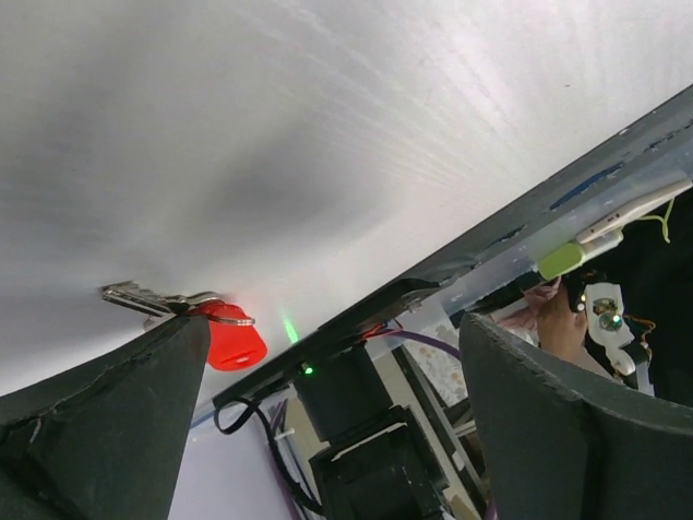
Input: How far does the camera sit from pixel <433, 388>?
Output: 255.6 centimetres
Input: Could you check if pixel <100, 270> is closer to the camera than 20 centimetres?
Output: yep
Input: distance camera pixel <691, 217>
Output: 92.2 centimetres
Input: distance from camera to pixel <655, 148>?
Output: 28.6 centimetres
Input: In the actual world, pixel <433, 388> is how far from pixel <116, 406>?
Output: 260.7 centimetres
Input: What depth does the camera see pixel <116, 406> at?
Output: 8.8 centimetres
